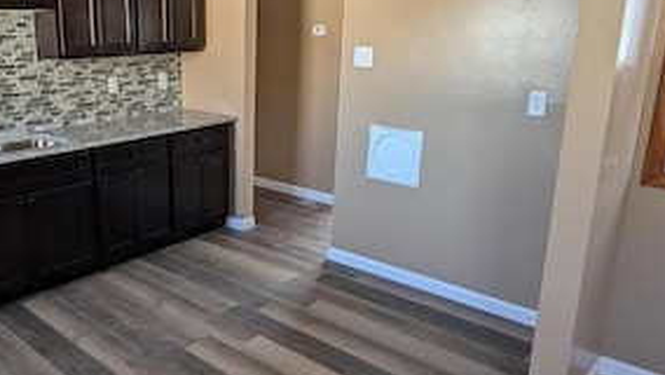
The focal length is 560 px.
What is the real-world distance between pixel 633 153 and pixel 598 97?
68 centimetres

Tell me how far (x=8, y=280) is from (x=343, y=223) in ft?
6.89

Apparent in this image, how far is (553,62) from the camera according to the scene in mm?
2992

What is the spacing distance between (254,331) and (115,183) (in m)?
1.28

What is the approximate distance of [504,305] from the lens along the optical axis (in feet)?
11.2

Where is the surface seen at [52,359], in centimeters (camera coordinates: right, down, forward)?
(-134, 82, 247)

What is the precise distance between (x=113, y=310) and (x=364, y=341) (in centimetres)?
135

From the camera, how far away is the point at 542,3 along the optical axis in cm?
294

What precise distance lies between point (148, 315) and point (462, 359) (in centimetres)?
159

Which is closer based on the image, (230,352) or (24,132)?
(230,352)

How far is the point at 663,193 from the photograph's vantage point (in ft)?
9.00

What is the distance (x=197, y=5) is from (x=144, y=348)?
2.49 meters

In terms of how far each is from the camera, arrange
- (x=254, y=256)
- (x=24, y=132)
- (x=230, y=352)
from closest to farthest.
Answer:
(x=230, y=352), (x=24, y=132), (x=254, y=256)

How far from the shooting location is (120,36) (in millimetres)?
3465

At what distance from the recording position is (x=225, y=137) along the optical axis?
13.5 feet

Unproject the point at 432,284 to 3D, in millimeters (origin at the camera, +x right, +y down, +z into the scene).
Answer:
(524, 567, 3592)

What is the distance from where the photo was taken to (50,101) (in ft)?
11.1

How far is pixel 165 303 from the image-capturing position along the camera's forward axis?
3.10 metres

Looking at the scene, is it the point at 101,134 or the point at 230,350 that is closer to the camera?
the point at 230,350

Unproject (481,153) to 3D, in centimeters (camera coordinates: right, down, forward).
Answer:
(73, -19, 327)

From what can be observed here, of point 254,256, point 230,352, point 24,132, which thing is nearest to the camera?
point 230,352

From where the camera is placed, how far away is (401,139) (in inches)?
137
